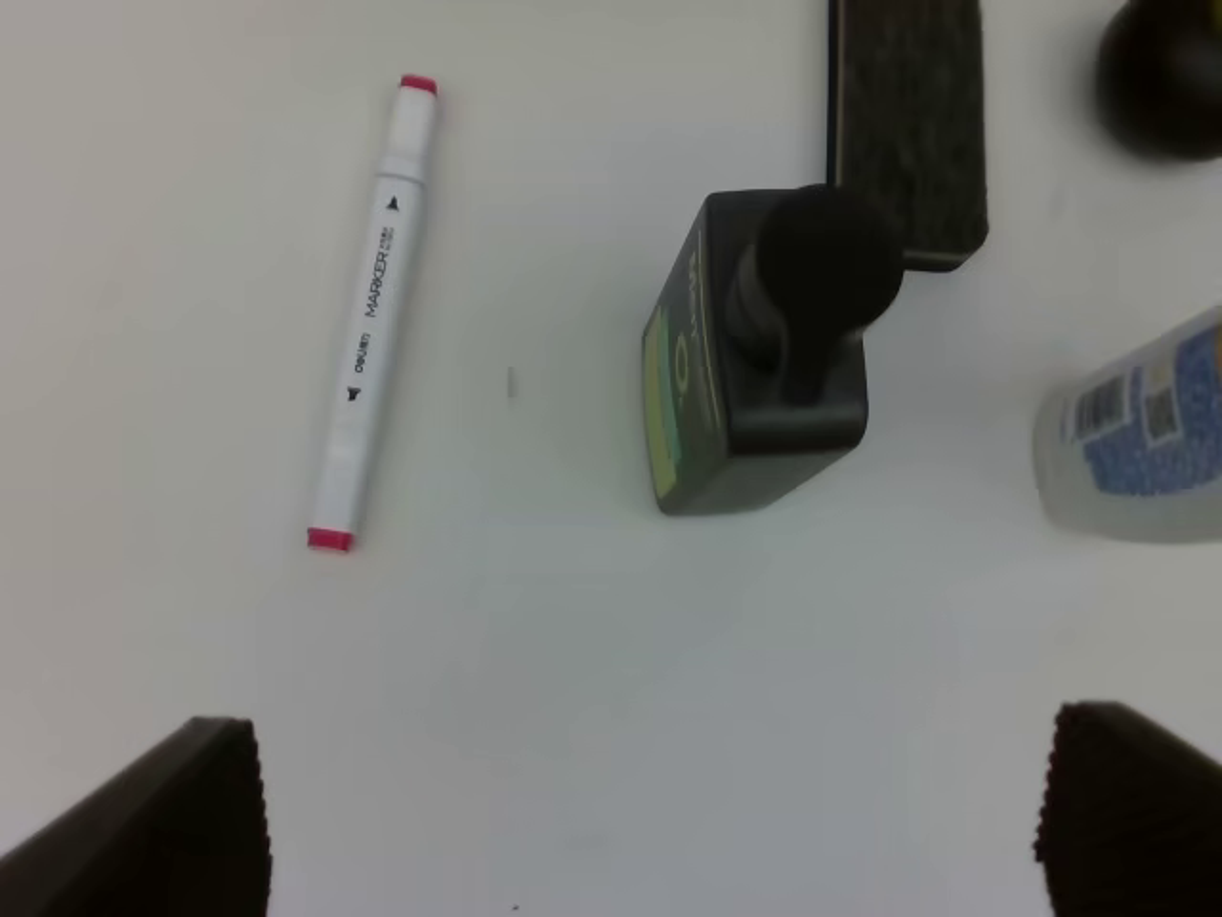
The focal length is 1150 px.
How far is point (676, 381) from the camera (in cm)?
31.0
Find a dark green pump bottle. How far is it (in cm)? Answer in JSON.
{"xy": [764, 354], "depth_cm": 25.5}
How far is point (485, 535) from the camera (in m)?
0.35
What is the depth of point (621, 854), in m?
0.34
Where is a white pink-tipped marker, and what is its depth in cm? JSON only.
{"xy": [371, 314], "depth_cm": 35.1}
